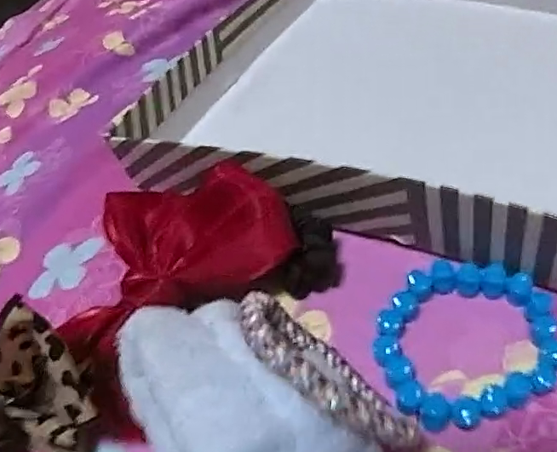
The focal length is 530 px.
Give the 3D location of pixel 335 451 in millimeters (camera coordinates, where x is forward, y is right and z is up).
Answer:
(113, 14, -52)

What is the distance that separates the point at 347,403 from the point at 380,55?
0.226m

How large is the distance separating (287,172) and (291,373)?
0.284 feet

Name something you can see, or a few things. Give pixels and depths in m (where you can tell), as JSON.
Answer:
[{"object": "silver braided bracelet", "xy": [320, 380]}, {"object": "red bow", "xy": [201, 235], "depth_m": 0.192}, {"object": "blue bead bracelet", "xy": [473, 354]}]

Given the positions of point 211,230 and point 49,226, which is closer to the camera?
point 211,230

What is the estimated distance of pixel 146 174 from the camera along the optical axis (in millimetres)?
243

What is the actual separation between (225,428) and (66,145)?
27.4 centimetres

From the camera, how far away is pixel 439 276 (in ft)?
0.563

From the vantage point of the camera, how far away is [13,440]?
0.581 feet

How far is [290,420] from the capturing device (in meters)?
0.115

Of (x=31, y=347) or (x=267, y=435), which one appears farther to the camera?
(x=31, y=347)

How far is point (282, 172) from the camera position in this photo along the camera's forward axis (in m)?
0.191

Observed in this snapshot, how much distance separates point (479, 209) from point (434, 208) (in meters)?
0.015

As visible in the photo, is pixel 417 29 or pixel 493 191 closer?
pixel 493 191

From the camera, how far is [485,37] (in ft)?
0.921

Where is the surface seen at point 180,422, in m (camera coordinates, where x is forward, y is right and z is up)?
(0.113, -0.023, -0.045)

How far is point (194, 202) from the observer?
0.642 feet

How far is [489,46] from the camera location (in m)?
0.272
